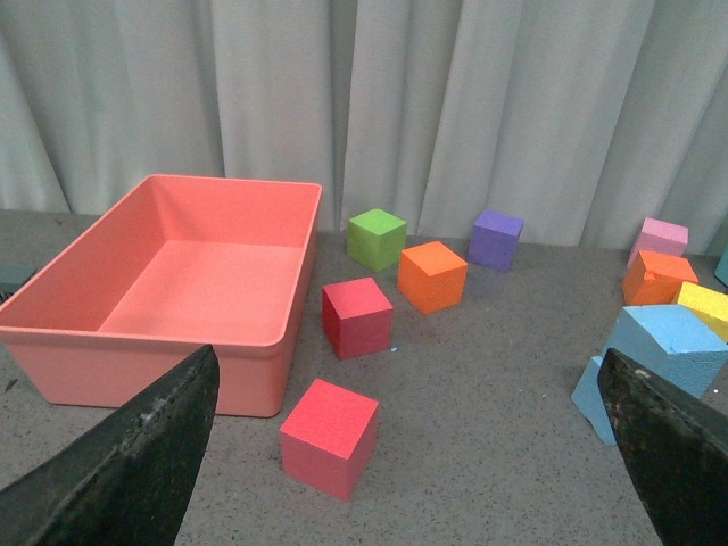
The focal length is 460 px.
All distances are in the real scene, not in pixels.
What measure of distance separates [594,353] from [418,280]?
223 mm

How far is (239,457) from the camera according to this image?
393 mm

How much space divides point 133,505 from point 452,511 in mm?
348

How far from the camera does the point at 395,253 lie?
67.0cm

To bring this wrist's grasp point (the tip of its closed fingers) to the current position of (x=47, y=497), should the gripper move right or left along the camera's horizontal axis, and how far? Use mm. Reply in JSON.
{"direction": "left", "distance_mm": 50}

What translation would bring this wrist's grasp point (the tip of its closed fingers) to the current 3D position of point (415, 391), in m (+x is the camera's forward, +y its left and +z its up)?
(0.362, -0.045, -0.093)

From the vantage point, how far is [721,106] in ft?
2.09

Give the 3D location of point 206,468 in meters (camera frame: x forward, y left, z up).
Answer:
(0.384, 0.133, -0.160)

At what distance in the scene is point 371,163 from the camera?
69.3cm

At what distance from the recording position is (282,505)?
359mm

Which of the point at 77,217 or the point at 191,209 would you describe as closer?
the point at 191,209

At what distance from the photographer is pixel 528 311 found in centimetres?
59.2

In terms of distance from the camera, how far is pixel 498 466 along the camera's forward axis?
398 millimetres

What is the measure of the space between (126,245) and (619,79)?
0.68 m

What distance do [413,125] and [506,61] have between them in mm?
152

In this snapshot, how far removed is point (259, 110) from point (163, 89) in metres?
0.14

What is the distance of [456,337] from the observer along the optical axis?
54.1 cm

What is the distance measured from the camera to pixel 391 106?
2.120 feet

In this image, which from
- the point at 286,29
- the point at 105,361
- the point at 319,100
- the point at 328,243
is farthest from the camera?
the point at 328,243

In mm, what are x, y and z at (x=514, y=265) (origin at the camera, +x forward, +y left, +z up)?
(689, -230, 21)

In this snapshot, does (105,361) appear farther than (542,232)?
No

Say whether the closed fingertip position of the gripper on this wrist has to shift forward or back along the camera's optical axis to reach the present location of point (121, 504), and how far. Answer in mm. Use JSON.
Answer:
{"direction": "back", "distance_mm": 35}

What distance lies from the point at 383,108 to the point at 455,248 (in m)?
0.24

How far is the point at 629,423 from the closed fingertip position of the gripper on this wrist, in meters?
0.05

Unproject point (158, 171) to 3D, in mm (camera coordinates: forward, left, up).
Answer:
(700, 317, 168)

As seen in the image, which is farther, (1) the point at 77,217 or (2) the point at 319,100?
(1) the point at 77,217

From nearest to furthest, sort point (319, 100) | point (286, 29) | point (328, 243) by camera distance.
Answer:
1. point (286, 29)
2. point (319, 100)
3. point (328, 243)
